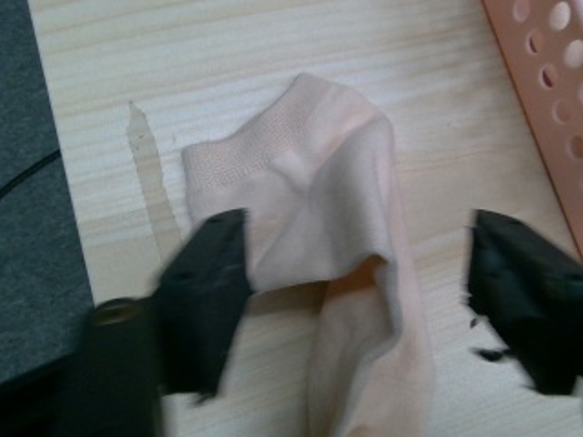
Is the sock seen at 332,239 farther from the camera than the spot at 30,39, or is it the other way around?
the spot at 30,39

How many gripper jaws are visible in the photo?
Two gripper jaws are visible.

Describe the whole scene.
A light wood-grain surface fills most of the view, with a pale pink, sock-like piece of fabric folded over on it. Part of a salmon-coloured plastic item with round holes shows at the upper right, and a dark grey area with a black cable is at the left. Blurry black gripper jaws reach in from both sides in the lower part of the photo.

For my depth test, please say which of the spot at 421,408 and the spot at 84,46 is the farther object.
the spot at 84,46

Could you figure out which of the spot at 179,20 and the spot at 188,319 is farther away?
the spot at 179,20

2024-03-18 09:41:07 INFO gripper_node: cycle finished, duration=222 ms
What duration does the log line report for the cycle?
222 ms

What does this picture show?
A pale pink sock lies folded on a light wooden surface between the dark jaws of a gripper.

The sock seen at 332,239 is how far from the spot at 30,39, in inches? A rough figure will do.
38in

